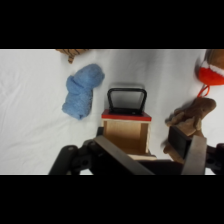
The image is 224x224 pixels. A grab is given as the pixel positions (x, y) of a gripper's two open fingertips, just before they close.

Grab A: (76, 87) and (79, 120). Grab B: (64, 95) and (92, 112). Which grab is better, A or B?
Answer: B

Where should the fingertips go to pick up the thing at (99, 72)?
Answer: [[64, 86], [93, 95]]

